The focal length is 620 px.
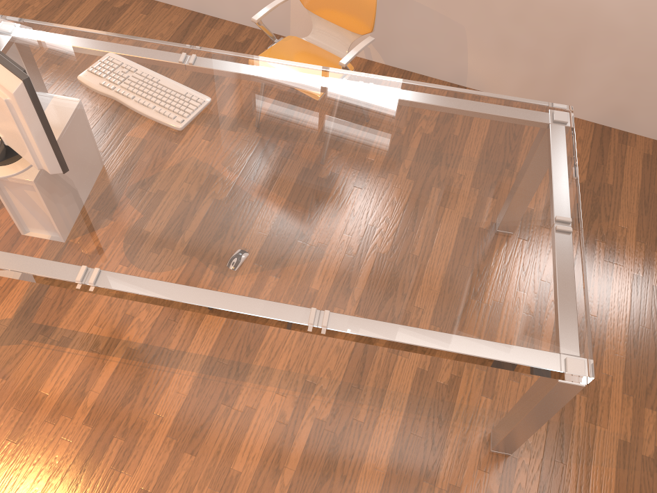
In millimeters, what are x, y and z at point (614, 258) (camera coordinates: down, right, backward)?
(54, 1312, -2853)

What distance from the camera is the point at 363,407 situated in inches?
93.5

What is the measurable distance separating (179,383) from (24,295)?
78cm

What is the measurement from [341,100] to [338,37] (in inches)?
29.4

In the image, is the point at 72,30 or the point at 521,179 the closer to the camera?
the point at 521,179

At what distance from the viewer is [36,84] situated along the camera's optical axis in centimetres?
220

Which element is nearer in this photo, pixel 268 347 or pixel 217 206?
pixel 217 206

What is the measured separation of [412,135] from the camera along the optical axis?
217 cm

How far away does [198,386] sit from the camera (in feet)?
7.81

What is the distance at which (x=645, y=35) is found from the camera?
114 inches

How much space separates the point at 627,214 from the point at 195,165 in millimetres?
2127

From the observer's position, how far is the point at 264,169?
6.68ft

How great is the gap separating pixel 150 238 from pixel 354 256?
2.04 feet

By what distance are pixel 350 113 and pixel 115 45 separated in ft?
3.10

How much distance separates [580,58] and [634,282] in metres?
1.15

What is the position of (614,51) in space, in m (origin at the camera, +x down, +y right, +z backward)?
(-0.94, 1.38, -3.01)

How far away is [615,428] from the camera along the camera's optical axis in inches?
94.2

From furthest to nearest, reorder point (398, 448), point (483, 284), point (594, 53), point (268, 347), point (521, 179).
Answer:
point (594, 53) > point (268, 347) > point (398, 448) > point (521, 179) > point (483, 284)

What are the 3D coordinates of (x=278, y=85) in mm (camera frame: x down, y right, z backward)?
(-594, -185, -2271)

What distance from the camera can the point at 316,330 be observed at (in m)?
1.74

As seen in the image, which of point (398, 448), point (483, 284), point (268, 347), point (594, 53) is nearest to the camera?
point (483, 284)

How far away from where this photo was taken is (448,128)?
2198 millimetres

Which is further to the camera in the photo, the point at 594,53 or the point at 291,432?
the point at 594,53
